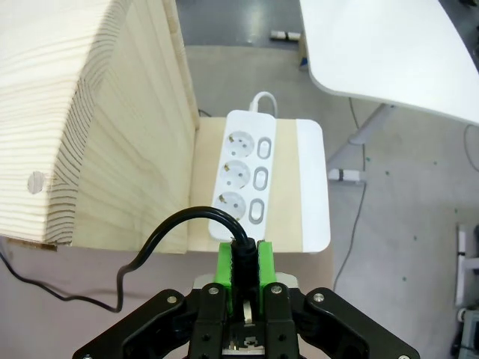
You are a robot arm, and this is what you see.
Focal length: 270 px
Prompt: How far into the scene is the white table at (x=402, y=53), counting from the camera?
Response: Estimated at 0.550 metres.

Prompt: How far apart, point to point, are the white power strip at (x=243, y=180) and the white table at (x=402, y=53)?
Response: roughly 0.571 metres

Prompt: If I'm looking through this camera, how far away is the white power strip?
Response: Depth: 0.340 metres.

